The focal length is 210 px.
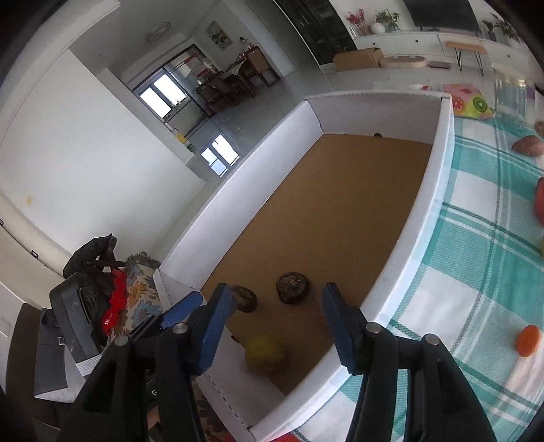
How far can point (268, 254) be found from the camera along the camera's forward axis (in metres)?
0.333

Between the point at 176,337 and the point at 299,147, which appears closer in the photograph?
the point at 176,337

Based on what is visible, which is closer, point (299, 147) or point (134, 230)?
point (299, 147)

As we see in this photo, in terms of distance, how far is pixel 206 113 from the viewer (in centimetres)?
434.6

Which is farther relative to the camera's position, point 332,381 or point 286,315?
point 286,315

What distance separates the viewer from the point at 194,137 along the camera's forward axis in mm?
3949

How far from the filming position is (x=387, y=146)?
316 mm

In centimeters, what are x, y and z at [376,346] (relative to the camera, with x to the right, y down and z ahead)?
(3.8, 4.2, 6.3)

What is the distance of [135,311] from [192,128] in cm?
487.2

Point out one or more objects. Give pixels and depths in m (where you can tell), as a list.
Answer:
- teal checked cloth (476, 255)
- red fruit (539, 204)
- box (428, 201): 0.135 m
- sweet potato (527, 145)
- glass jar (510, 92)
- orange fruit (528, 340)

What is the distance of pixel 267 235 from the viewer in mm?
356

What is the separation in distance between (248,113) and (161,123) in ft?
4.463

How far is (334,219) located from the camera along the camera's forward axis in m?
0.302

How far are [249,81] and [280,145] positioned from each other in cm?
411.2

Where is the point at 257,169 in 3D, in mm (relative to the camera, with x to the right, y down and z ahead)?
(-33, -117, 370)

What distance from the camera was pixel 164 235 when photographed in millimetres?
1884

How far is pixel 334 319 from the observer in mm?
91

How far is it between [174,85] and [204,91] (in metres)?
0.820
